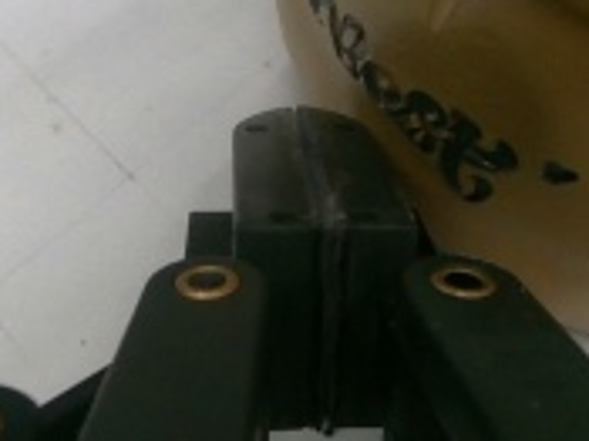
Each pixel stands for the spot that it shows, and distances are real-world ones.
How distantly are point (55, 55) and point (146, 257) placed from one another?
0.070 m

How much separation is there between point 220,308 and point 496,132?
0.131 ft

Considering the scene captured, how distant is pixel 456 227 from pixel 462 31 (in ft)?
0.107

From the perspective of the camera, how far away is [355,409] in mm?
96

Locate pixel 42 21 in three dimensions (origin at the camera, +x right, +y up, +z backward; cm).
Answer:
(-6.8, 5.3, -19.2)

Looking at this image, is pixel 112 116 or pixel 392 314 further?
pixel 112 116

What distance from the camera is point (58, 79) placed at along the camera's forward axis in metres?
0.176

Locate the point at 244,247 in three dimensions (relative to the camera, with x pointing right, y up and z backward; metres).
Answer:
(-0.006, -0.003, -0.090)

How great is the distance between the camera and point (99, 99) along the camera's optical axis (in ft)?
0.573

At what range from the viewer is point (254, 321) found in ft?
0.247

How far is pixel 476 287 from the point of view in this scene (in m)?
0.085

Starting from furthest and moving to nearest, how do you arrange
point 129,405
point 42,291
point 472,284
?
point 42,291 → point 472,284 → point 129,405

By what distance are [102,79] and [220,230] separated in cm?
9.3

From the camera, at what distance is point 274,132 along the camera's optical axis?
0.121m

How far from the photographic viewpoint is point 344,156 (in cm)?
10.8

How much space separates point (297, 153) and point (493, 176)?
30 millimetres

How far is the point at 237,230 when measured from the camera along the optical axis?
0.090m

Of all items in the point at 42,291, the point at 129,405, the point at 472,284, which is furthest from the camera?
the point at 42,291

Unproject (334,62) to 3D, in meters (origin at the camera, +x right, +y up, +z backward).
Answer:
(0.006, 0.024, -0.111)

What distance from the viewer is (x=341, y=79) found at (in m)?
0.112

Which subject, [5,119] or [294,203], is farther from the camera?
[5,119]

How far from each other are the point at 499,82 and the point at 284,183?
0.032 meters

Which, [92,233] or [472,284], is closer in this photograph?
[472,284]
